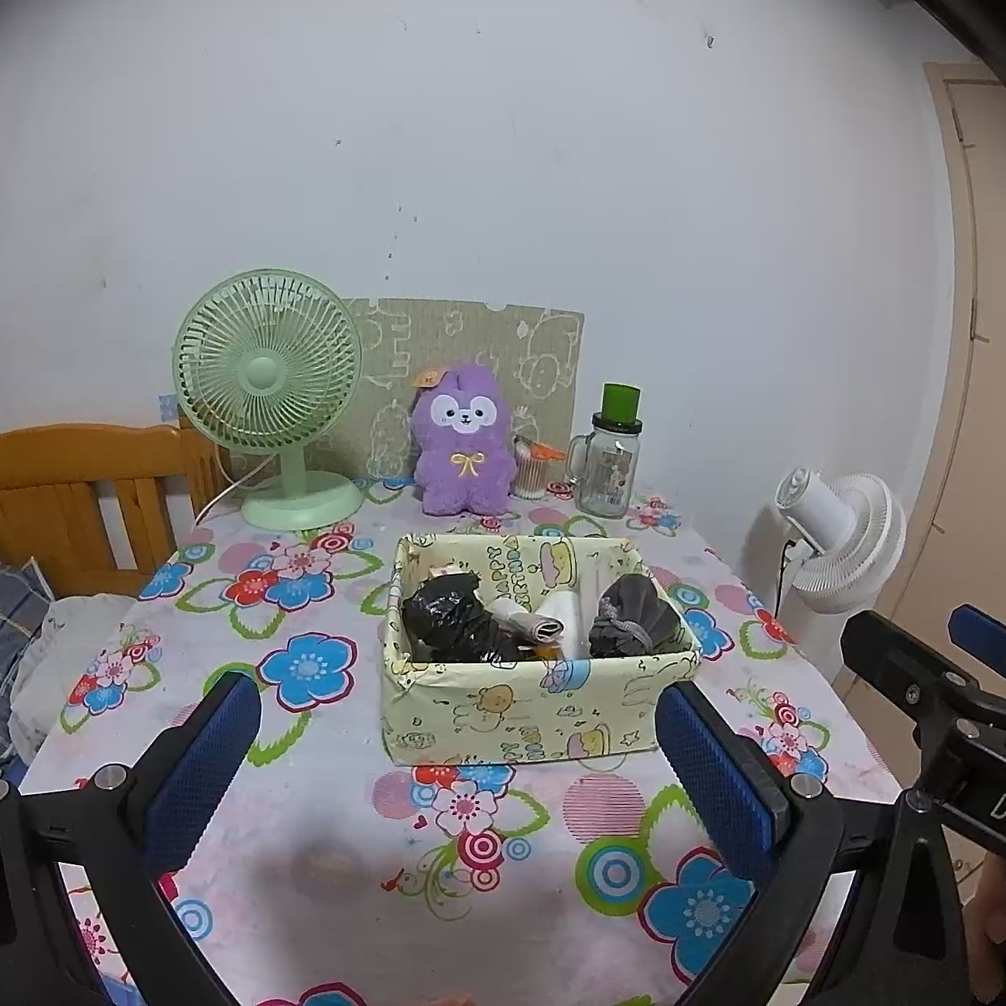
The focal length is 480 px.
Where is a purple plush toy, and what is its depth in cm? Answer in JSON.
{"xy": [462, 441], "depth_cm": 62.5}
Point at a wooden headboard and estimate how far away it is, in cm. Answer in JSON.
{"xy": [56, 487], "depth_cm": 66.7}
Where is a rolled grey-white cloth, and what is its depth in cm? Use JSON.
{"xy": [532, 623], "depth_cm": 31.2}
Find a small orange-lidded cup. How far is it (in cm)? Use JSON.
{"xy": [532, 472], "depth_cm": 69.2}
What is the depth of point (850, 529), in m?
0.644
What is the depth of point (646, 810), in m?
0.264
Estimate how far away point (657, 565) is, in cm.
55.2
